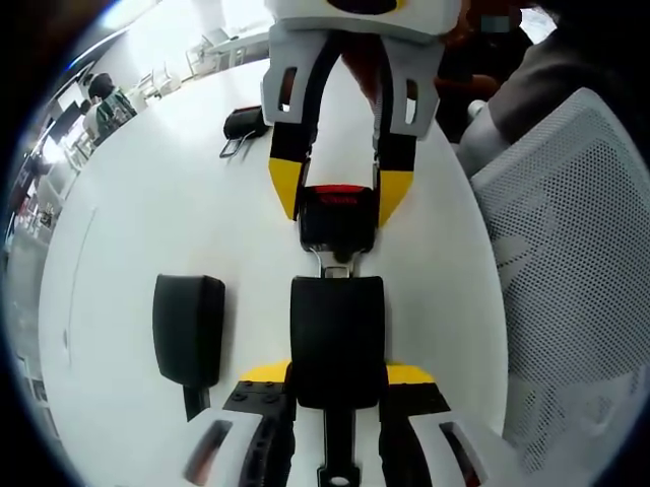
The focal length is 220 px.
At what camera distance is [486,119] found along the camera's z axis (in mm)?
189

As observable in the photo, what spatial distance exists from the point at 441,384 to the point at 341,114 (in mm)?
269

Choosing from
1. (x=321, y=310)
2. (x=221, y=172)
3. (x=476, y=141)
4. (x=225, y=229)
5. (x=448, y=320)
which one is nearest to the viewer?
(x=321, y=310)

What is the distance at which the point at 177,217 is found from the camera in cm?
15.7

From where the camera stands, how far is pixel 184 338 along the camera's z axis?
0.098 m

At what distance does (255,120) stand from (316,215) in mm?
143

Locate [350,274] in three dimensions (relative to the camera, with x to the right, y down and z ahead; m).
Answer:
(0.011, 0.010, 0.139)

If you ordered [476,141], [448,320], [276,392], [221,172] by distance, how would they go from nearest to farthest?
1. [276,392]
2. [448,320]
3. [221,172]
4. [476,141]

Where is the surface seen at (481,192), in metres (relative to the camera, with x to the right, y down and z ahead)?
(0.148, -0.067, 0.172)

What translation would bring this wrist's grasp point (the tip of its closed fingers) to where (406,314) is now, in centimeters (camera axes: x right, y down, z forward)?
(4.3, -2.3, 1.5)

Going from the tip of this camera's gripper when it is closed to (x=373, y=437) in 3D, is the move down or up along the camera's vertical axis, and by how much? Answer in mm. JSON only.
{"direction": "down", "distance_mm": 57}

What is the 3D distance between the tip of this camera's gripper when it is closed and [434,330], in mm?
65

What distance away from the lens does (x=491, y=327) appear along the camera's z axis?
12.5 cm

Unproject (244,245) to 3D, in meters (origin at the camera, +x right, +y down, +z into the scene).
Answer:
(-0.065, -0.010, 0.147)

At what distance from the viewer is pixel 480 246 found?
5.81 inches

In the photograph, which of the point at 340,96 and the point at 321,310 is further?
the point at 340,96

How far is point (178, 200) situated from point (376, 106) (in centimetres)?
19.1

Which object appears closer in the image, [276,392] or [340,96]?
[276,392]

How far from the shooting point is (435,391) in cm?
6.7

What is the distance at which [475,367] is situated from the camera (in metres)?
0.115

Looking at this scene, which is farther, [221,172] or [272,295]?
[221,172]

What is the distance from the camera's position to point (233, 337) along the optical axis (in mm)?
124

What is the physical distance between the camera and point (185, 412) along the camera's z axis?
0.101 m

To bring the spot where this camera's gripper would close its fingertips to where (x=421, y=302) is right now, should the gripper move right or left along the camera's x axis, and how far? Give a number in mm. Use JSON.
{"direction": "right", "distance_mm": 55}

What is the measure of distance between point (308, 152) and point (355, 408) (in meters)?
0.149

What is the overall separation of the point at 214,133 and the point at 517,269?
35.4 centimetres

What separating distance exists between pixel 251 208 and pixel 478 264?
0.185m
